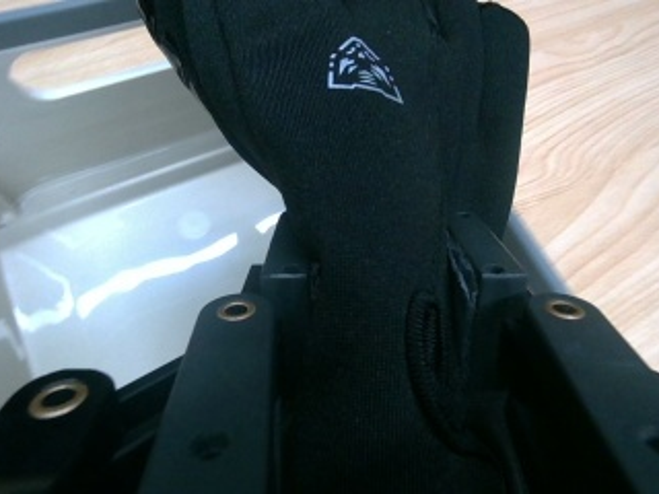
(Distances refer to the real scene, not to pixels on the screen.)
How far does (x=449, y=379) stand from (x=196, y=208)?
175 mm

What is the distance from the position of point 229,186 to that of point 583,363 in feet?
0.66

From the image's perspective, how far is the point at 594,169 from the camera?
28.1 cm

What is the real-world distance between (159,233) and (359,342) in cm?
16.5

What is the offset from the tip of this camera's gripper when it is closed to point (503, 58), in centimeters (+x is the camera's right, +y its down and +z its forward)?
(3.5, -6.0, 1.2)

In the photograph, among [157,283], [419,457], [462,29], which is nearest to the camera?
[419,457]

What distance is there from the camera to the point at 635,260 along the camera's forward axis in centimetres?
25.8

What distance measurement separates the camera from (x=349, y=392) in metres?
0.08

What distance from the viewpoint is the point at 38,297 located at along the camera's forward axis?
0.20 meters

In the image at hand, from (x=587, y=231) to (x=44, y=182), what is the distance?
29.7 cm

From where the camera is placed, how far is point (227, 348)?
0.07m

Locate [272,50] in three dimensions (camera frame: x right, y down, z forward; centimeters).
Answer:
(-1.1, -3.9, 8.9)

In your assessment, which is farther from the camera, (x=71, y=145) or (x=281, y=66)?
(x=71, y=145)

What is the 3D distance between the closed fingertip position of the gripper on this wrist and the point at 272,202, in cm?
13.4

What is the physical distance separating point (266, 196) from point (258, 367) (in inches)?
7.06

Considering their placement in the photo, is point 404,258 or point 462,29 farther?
point 462,29

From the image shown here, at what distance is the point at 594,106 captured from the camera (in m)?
0.30

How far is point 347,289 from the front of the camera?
3.28 inches

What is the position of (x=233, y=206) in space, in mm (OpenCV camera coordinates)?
(-49, -21, 230)

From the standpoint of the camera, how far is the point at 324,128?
88mm

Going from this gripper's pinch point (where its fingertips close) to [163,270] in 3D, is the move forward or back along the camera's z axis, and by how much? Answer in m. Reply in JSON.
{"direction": "forward", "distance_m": 0.100}

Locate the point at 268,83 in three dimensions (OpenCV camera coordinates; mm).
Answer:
(-12, -33, 89)

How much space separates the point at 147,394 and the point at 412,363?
0.146 ft

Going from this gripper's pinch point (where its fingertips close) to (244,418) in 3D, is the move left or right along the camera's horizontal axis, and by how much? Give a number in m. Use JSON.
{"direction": "left", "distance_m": 0.024}

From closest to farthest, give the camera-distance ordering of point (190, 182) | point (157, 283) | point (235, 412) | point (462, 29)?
point (235, 412)
point (462, 29)
point (157, 283)
point (190, 182)

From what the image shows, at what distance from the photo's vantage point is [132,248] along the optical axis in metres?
0.21

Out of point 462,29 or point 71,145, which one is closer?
point 462,29
